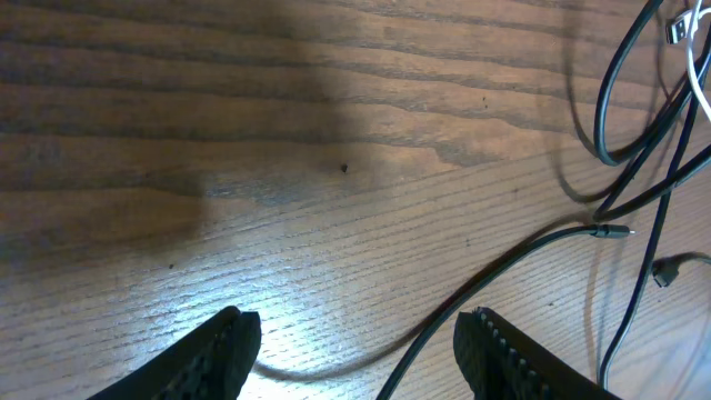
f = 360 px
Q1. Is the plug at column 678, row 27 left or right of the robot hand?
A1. right

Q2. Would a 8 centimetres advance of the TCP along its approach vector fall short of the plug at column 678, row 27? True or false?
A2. true

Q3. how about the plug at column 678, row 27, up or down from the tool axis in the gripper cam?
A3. up

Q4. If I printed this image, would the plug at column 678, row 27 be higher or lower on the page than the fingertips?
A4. higher

